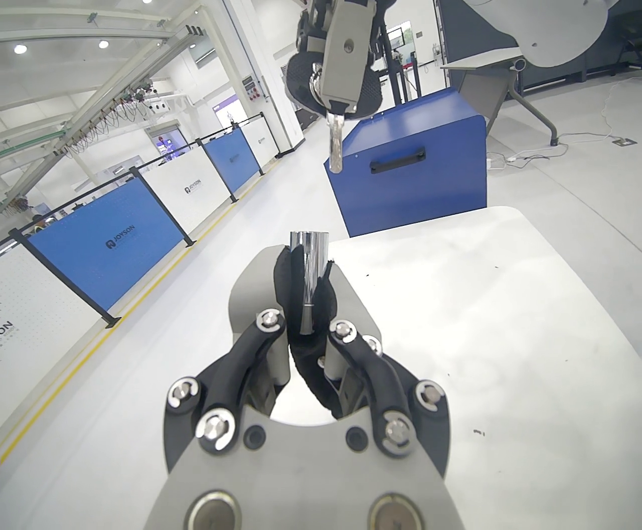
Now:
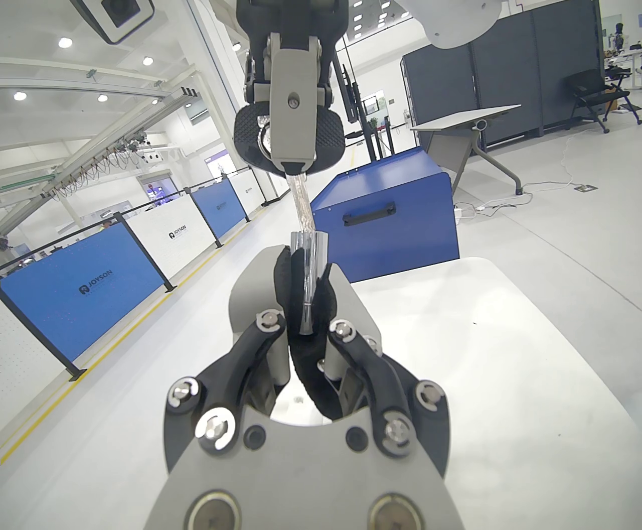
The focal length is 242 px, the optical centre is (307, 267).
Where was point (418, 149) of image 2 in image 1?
[450, 90]
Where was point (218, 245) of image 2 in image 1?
[233, 199]
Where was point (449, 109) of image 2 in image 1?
[485, 45]
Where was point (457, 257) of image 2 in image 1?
[485, 205]
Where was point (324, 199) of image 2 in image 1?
[349, 146]
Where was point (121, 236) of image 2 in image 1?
[138, 192]
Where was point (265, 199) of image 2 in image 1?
[278, 150]
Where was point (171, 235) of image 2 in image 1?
[187, 189]
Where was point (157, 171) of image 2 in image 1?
[165, 122]
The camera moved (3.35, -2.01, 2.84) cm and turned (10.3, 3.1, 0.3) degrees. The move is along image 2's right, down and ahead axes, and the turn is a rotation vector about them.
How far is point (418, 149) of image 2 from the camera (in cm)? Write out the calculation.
Same point in image 1: (450, 90)
Lens distortion: too large to triangulate
Estimated depth ≈ 102.9 cm
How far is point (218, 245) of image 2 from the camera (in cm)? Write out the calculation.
Same point in image 1: (233, 199)
Lens distortion: small
Corrected for the turn = (233, 199) rotated by (-10.3, -3.1, -0.3) degrees = (221, 244)
Shift in x = 221 − 218 = 3 px, too small to triangulate
Estimated depth ≈ 418.5 cm
